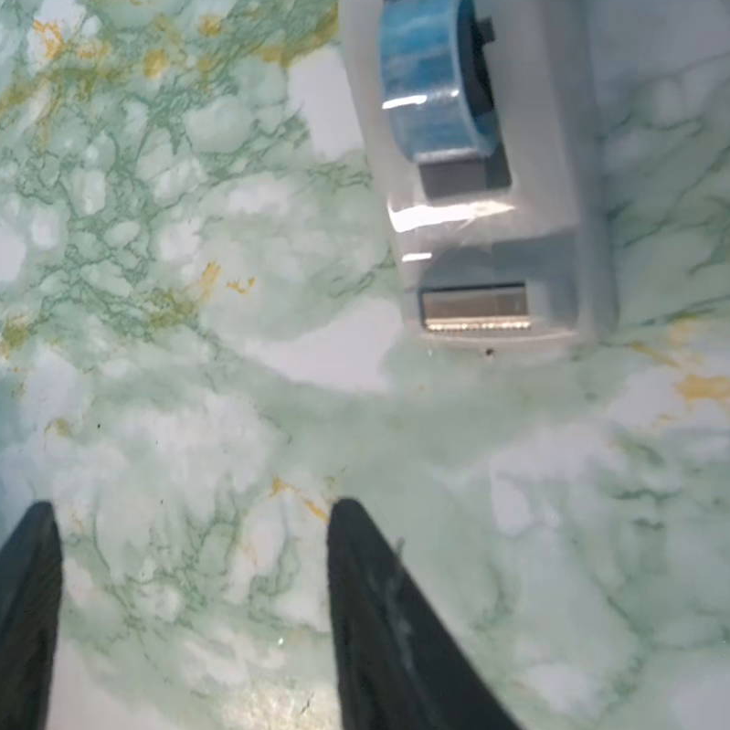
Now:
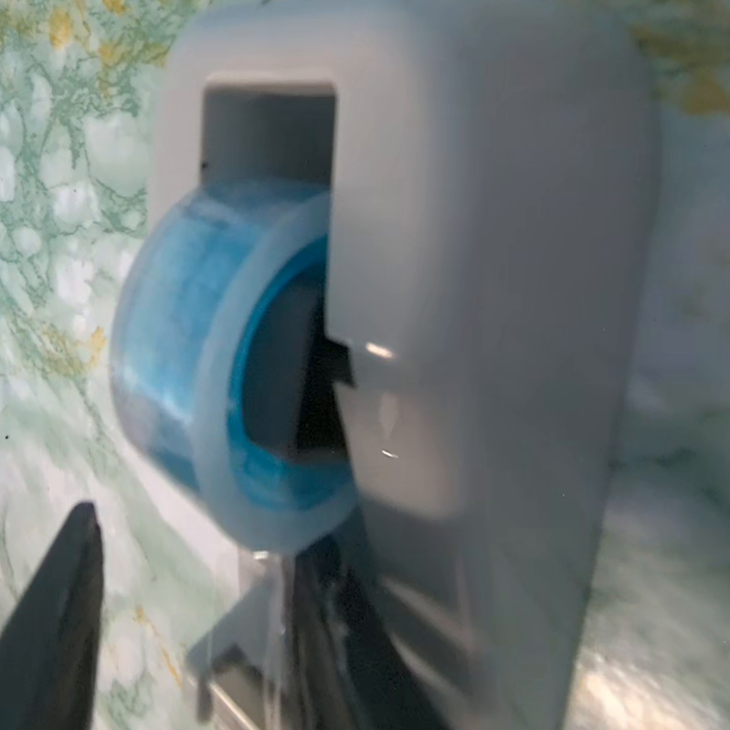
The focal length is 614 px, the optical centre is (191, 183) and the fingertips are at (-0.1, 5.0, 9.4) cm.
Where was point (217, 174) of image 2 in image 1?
out of view
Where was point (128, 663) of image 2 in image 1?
[267, 546]
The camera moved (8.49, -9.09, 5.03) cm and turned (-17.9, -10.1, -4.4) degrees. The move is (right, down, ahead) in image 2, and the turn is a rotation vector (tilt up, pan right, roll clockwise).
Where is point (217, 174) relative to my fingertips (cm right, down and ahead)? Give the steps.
In image 1: out of view, so can't triangulate
Estimated depth: about 8.5 cm
Right of the camera = (x - centre x) * depth / focal length = (217 - 191) * 8.5 / 614 = 0.4 cm
Down from the camera = (y - centre y) * depth / focal length = (174 - 183) * 8.5 / 614 = -0.1 cm
Offset = (right, down, depth) - fingertips = (0.4, -0.1, 8.5) - (-0.1, 5.0, 9.4) = (0.5, -5.1, -0.9) cm
Would closing now pinch that exact spot? no
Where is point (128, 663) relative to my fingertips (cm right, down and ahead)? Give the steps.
In image 1: (267, 546)
Lens distortion: small
With the camera's turn undone = (267, 546) rotated by (17.9, 10.1, 4.4) degrees = (346, 336)
Shift in y = 336 - 663 = -327 px
Pixels from centre = 336 - 183 = 153 px
Depth = (focal length * move down - pixels from centre * move ahead) / shift = (614 * (-9.09) - 153 * 5.03) / (-327) = (-5581.26 - 769.59) / (-327) = -6350.85 / (-327) = 19.4 cm
Right of the camera: about -2.1 cm
Down from the camera: about 14.3 cm
Offset = (right, down, depth) - fingertips = (-2.1, 14.3, 19.4) - (-0.1, 5.0, 9.4) = (-2.0, 9.3, 10.0) cm
Would closing now pinch that exact spot? no
